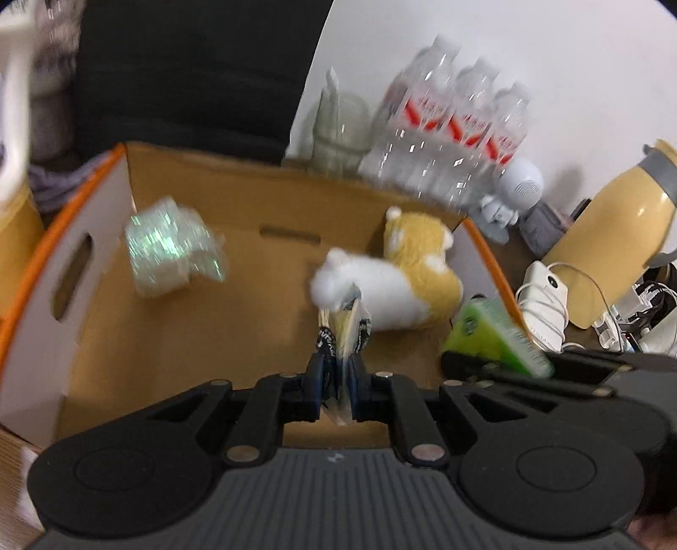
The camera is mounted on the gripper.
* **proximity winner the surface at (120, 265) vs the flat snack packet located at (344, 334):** The flat snack packet located at (344, 334).
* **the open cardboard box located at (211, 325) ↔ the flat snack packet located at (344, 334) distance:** 11.2 cm.
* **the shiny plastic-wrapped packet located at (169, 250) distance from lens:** 17.6 cm.
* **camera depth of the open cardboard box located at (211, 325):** 20.8 cm.
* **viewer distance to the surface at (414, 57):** 31.0 cm.
